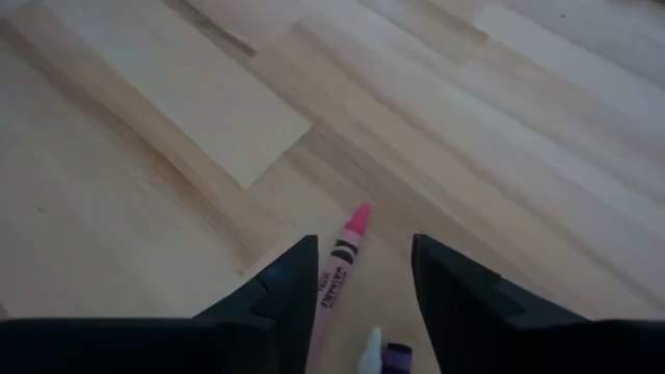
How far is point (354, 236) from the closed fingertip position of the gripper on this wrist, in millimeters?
21

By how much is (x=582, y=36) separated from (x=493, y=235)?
0.386ft

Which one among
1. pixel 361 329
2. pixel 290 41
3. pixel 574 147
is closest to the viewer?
pixel 361 329

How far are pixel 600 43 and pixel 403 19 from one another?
0.316 ft

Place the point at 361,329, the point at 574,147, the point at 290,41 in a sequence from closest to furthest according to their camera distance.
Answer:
the point at 361,329, the point at 574,147, the point at 290,41

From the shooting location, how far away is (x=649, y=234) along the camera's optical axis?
0.422 feet

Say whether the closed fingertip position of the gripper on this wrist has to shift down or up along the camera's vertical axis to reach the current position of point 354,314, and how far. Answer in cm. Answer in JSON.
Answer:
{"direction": "down", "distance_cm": 2.6}

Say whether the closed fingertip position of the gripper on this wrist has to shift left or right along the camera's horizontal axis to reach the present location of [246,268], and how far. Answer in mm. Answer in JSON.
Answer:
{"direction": "left", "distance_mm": 44}

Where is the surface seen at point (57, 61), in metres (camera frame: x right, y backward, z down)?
(-0.140, -0.169, -0.064)

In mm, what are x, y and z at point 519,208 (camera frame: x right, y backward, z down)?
(73, -134, 8)

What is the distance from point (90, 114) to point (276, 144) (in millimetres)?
90

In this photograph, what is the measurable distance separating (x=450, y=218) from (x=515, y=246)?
2.6 centimetres

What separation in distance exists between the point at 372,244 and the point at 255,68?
0.102m

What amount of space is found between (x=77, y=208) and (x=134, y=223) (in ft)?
0.088

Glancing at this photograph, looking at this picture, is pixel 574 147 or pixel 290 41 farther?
pixel 290 41

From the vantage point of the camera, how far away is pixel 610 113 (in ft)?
0.489

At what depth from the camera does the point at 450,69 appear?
160 mm

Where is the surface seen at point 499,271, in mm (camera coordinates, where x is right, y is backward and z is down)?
(61, -125, 31)

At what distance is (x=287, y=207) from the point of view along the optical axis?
0.137m

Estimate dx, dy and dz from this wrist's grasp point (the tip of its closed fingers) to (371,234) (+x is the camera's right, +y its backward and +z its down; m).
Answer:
(0.004, -0.022, -0.001)

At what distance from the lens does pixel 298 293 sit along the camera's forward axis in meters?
0.070

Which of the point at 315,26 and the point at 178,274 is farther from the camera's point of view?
the point at 315,26

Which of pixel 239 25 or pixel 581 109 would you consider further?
pixel 239 25

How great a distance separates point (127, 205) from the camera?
0.455 feet

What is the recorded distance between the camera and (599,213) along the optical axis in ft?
0.434

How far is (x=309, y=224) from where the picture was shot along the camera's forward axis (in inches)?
5.25

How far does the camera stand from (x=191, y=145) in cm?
14.8
